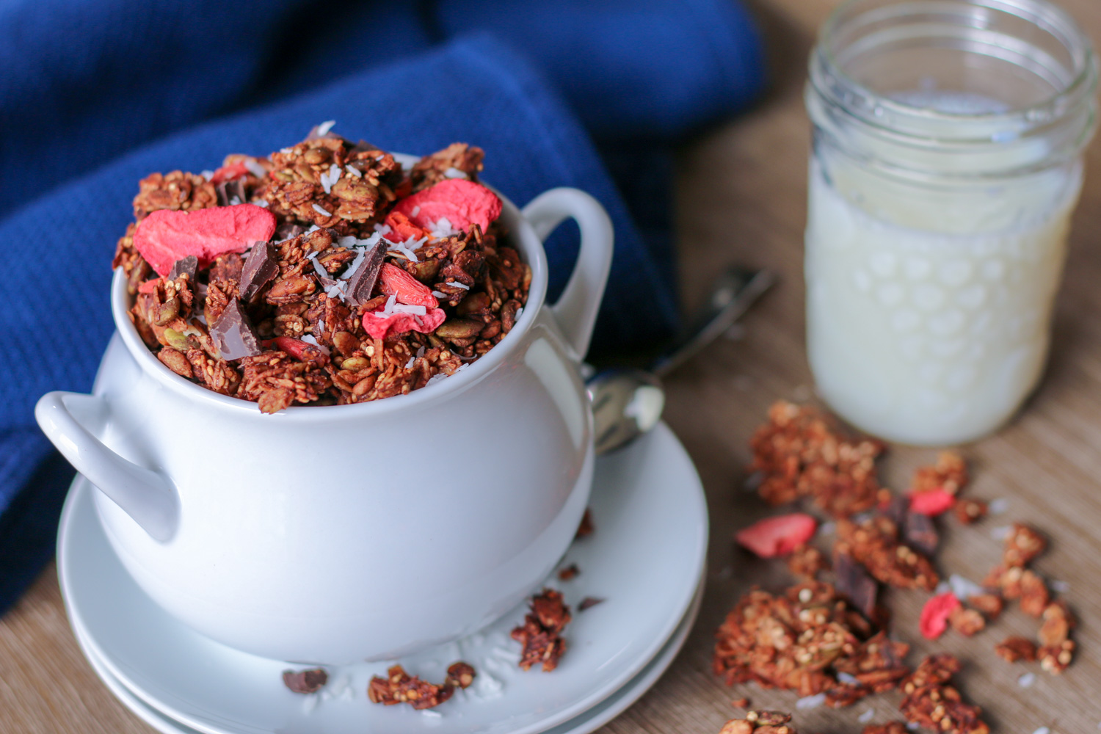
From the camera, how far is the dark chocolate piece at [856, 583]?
Roughly 39.4cm from the viewpoint.
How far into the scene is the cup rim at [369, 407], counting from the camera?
Its depth is about 31.1cm.
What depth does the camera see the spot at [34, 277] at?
Maybe 40.9cm.
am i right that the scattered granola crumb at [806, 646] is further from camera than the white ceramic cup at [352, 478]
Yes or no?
yes
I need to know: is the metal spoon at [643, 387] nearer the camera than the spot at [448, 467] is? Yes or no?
no
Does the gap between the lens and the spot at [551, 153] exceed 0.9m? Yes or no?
no
